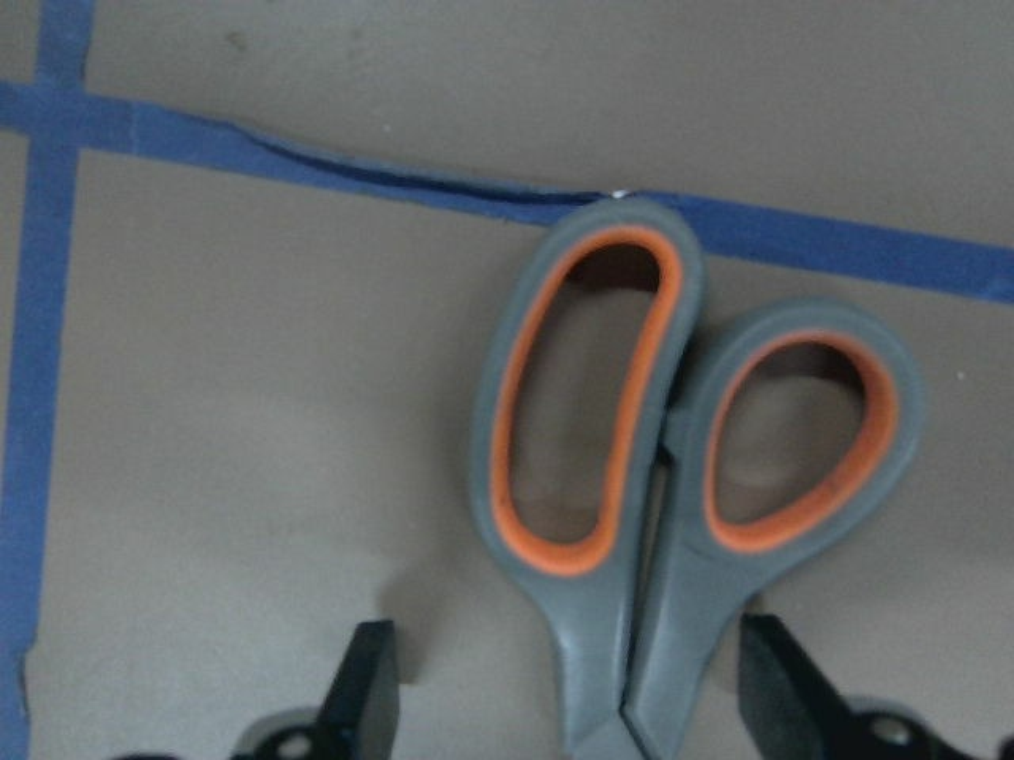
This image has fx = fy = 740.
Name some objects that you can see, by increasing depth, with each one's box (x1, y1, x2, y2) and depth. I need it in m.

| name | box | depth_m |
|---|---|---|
| blue tape | [0, 0, 1014, 758] | 0.138 |
| gray and orange scissors | [471, 198, 922, 760] | 0.142 |

